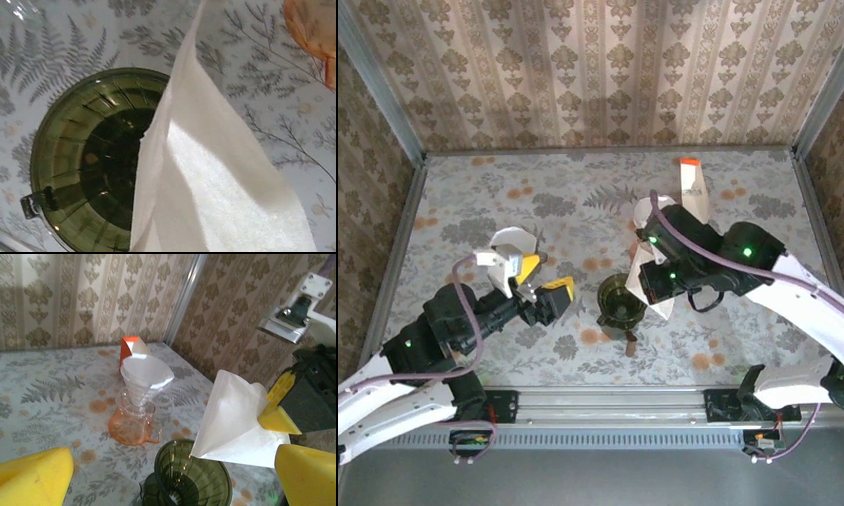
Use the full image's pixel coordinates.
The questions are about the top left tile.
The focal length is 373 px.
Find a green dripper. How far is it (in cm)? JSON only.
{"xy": [87, 165], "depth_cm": 23.3}
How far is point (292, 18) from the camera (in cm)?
32.4
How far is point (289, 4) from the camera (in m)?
0.326
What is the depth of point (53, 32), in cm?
38.8
